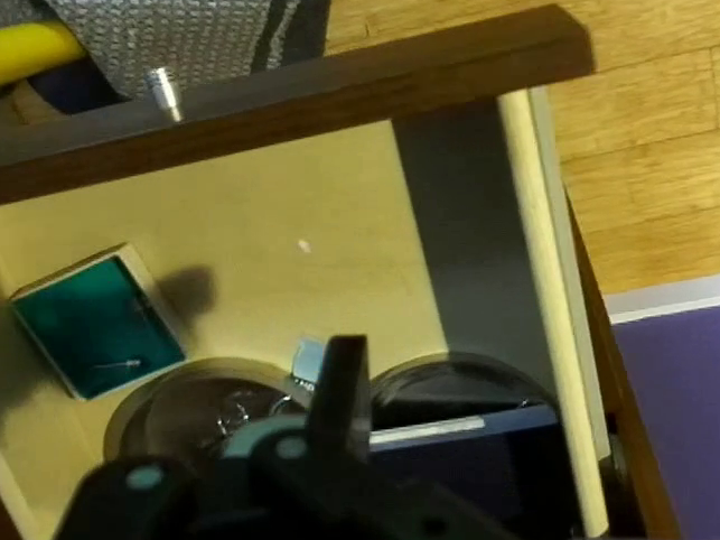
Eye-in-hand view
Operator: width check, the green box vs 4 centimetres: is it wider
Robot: Yes
